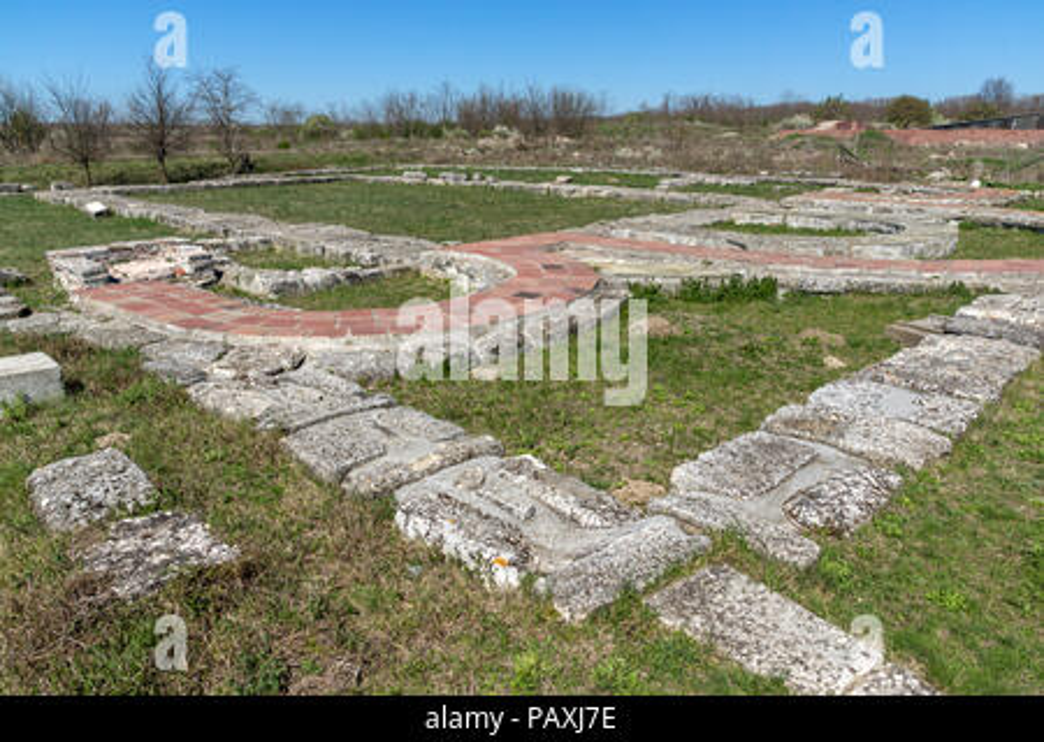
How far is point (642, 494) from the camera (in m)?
3.17
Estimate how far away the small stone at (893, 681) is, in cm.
183.6
